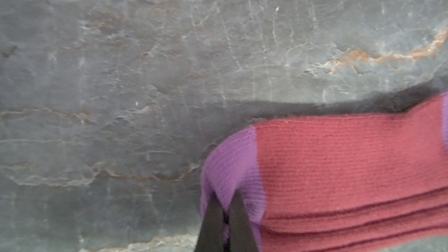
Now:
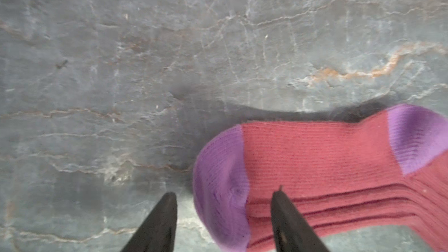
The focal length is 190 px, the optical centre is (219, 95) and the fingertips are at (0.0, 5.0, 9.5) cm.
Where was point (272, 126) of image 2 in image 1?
[296, 123]
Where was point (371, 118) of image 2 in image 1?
[421, 107]
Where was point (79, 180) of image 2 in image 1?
[45, 195]
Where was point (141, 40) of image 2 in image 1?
[111, 17]
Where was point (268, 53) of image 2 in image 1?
[280, 32]
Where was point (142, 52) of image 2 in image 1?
[113, 33]
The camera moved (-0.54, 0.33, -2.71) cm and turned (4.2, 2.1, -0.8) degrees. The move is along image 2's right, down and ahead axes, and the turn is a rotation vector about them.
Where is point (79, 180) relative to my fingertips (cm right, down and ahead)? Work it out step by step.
Match in image 1: (45, 195)
Lens distortion: small
Corrected for the turn = (45, 195) rotated by (-4.2, -2.1, 0.8) degrees = (22, 215)
Disparity in x = 22 - 79 = -57 px
Pixels from centre = 22 - 219 = -197 px
Depth = (focal length × move right - pixels from centre × move ahead) / disparity = (190 × (-0.54) - (-197) × (-2.71)) / (-57) = (-102.6 - 533.87) / (-57) = -636.47 / (-57) = 11.2 cm
Right of the camera ≈ -8.3 cm
Down from the camera ≈ 4.7 cm
Offset = (right, down, depth) - fingertips = (-8.3, 4.7, 11.2) - (0.0, 5.0, 9.5) = (-8.3, -0.3, 1.7) cm
Between the fingers? no
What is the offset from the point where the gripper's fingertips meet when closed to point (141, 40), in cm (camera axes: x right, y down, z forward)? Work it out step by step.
Match in image 1: (111, 17)
Lens distortion: small
Corrected for the turn = (111, 17) rotated by (-4.2, -2.1, 0.8) degrees = (106, 30)
Disparity in x = 106 - 141 = -35 px
Pixels from centre = 106 - 219 = -113 px
Depth = (focal length × move right - pixels from centre × move ahead) / disparity = (190 × (-0.54) - (-113) × (-2.71)) / (-35) = (-102.6 - 306.23) / (-35) = -408.83 / (-35) = 11.7 cm
Right of the camera ≈ -4.8 cm
Down from the camera ≈ -3.2 cm
Offset = (right, down, depth) - fingertips = (-4.8, -3.2, 11.7) - (0.0, 5.0, 9.5) = (-4.8, -8.2, 2.2) cm
Between the fingers? no
